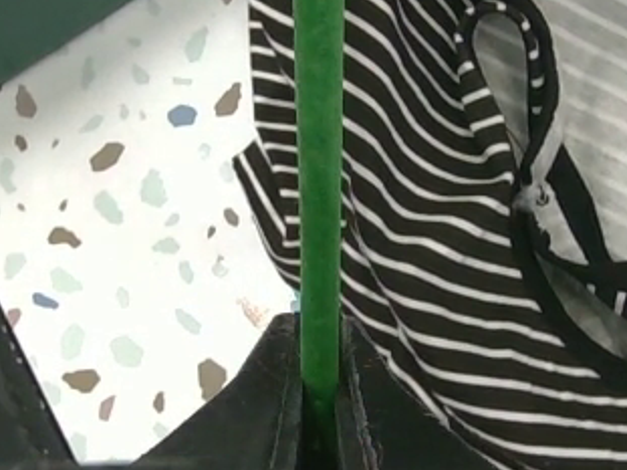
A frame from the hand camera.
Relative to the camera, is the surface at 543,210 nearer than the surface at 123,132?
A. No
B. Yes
B. Yes
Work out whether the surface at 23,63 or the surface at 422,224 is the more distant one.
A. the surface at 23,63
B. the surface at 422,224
A. the surface at 23,63
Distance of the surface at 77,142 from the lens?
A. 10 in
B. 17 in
B. 17 in
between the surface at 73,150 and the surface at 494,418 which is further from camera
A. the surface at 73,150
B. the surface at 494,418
A. the surface at 73,150
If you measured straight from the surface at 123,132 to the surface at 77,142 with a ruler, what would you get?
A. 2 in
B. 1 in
B. 1 in
